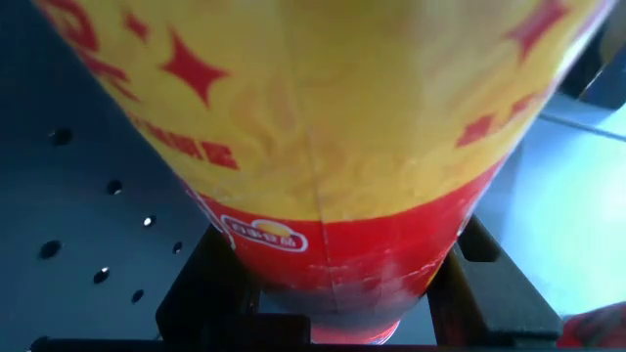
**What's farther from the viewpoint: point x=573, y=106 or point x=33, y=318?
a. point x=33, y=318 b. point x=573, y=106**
b

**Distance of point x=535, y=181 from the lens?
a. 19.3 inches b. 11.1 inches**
b

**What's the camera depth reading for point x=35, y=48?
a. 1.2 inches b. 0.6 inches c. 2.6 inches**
c

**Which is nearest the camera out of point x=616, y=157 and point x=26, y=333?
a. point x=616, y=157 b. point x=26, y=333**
b

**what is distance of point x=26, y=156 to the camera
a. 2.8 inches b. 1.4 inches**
a

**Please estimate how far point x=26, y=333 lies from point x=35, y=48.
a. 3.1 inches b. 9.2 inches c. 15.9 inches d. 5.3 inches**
a

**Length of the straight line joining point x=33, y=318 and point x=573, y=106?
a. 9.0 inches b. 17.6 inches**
b

